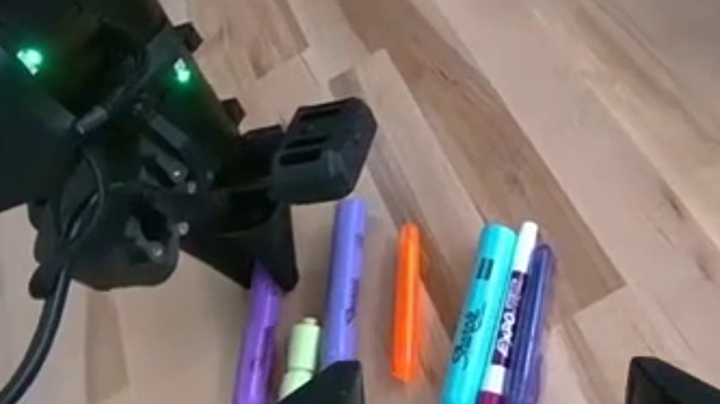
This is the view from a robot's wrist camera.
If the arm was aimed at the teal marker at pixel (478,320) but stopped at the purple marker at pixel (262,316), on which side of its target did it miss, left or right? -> left
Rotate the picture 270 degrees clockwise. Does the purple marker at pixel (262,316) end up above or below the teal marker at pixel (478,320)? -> below
